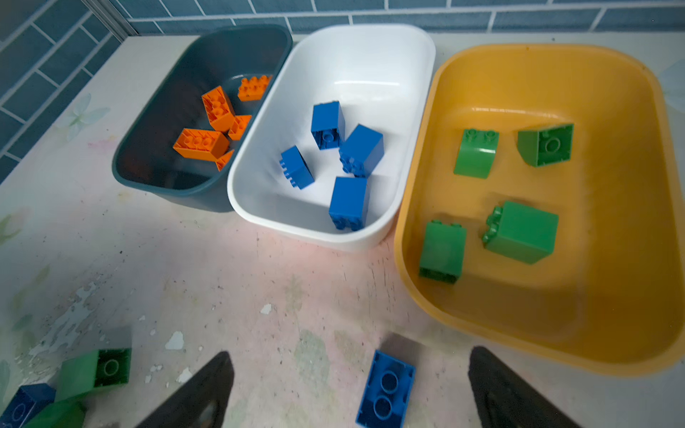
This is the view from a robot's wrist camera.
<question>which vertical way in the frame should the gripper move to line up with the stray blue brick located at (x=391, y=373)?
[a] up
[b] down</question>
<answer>[b]</answer>
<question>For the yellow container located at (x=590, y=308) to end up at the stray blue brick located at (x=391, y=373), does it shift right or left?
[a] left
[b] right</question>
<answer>[a]</answer>
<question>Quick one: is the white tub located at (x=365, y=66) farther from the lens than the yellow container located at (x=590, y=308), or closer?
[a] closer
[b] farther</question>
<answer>[b]</answer>
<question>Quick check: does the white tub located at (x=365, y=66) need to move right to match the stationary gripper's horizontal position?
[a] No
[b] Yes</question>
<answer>[a]</answer>
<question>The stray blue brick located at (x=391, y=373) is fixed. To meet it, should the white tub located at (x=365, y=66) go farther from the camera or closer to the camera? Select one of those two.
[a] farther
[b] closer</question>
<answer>[b]</answer>
